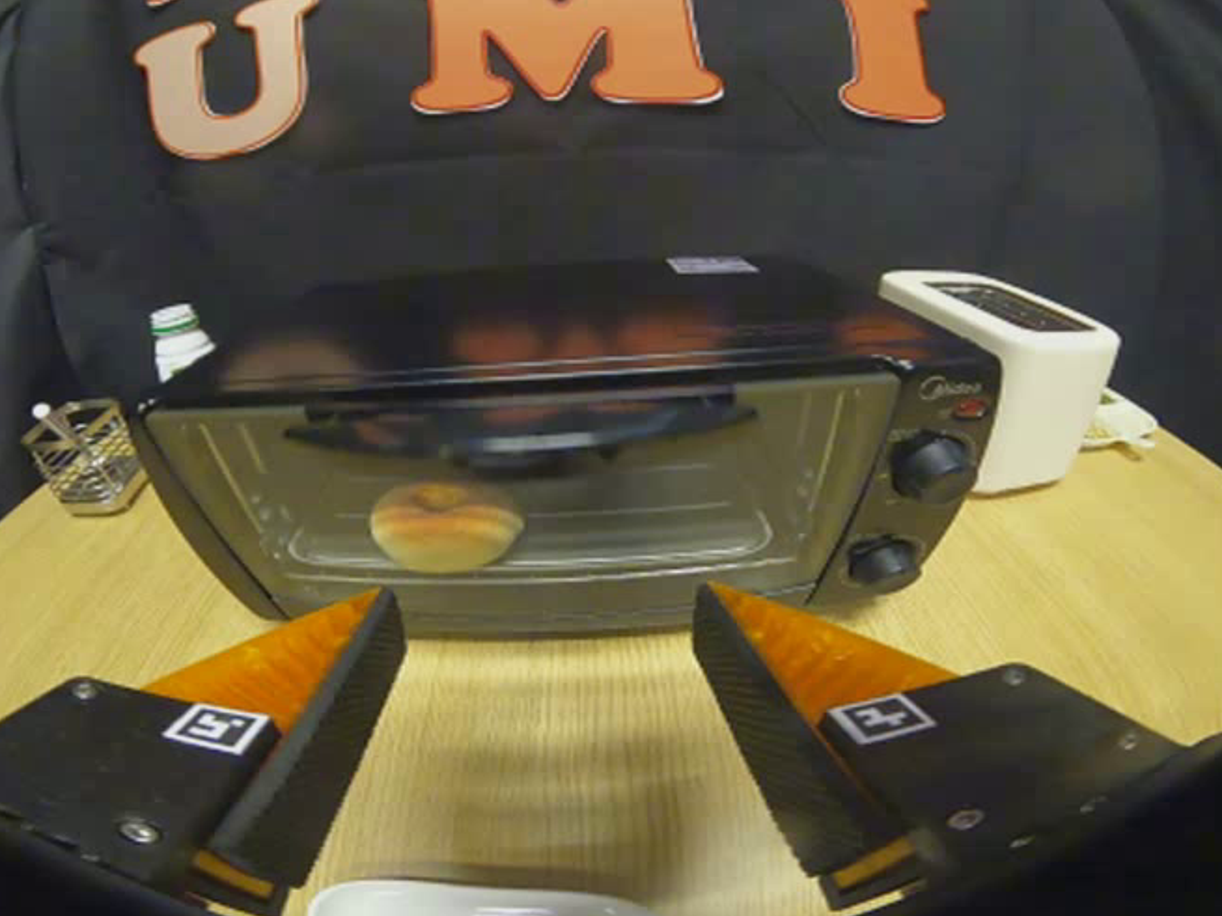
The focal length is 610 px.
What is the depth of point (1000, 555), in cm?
32.8
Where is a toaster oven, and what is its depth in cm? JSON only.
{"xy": [568, 446], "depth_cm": 23.1}
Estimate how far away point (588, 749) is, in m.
0.244
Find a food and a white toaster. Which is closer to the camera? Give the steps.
Food: at (444, 525), depth ≈ 25.7 cm
White toaster: at (1023, 372), depth ≈ 34.8 cm
Depths: 25.7 < 34.8
Closer to the camera: food
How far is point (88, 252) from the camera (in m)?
0.708
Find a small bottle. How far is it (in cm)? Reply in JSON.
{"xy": [178, 344], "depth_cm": 41.6}
